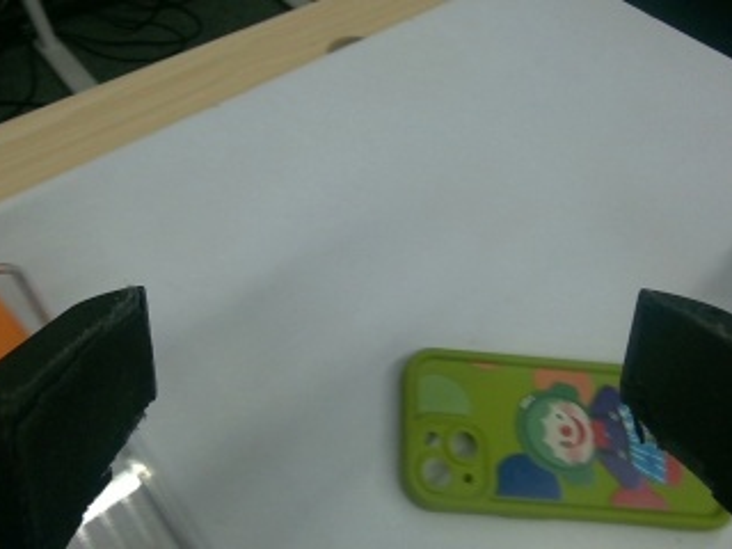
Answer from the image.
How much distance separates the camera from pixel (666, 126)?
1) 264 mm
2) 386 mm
2
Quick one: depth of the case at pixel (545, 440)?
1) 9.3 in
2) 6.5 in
1
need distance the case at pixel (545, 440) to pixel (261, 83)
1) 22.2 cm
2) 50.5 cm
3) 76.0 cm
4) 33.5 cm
4
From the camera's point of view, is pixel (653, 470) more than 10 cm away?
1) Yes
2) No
1
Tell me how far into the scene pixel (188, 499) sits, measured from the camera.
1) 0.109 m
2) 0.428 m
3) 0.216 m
3
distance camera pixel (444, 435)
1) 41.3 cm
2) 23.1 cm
2
